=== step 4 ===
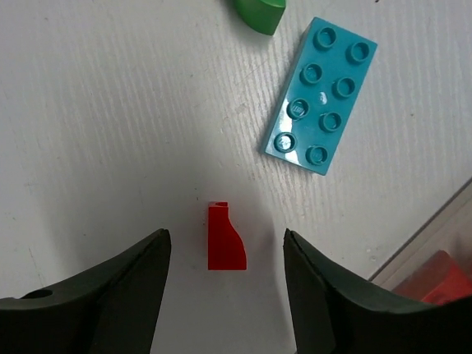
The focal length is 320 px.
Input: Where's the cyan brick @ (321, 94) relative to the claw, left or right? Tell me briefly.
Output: right
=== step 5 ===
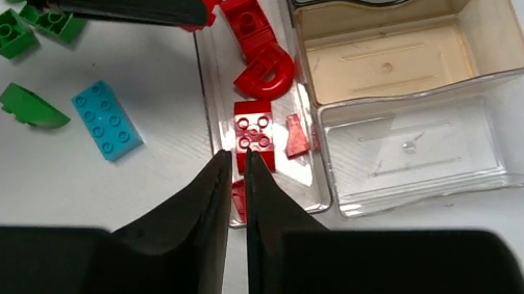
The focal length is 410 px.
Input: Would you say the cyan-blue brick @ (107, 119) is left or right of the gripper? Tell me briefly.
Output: Looks like left.
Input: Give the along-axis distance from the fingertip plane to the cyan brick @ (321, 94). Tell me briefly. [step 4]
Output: Something like 1.8 in.
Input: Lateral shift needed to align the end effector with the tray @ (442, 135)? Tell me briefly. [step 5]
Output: 6.5 in right to line up with the tray @ (442, 135).
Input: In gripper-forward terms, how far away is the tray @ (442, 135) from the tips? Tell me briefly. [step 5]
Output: 4.9 in more.
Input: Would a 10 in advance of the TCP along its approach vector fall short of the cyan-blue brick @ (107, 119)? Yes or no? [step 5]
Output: No.
